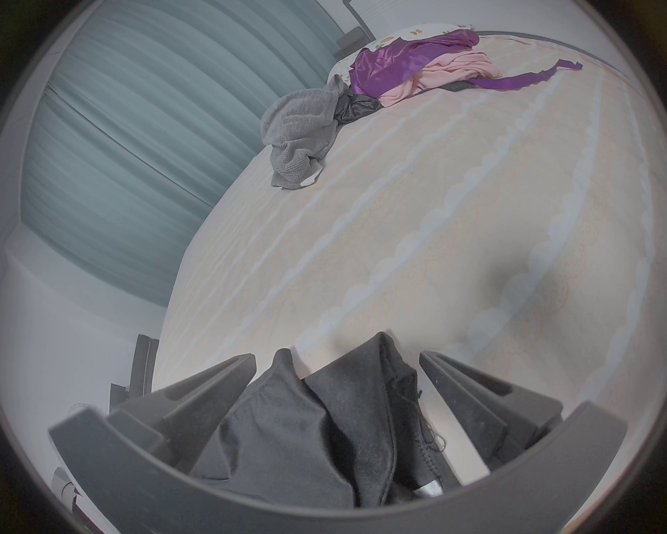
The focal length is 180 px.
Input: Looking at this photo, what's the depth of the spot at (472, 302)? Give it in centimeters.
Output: 8.9cm.
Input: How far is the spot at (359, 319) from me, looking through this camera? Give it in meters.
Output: 0.130m.
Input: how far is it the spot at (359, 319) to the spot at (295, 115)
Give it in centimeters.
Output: 35.1cm.
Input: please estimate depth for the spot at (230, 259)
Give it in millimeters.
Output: 348mm.
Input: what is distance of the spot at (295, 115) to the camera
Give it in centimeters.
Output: 26.4cm.
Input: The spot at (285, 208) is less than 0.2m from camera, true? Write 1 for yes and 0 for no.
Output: 0
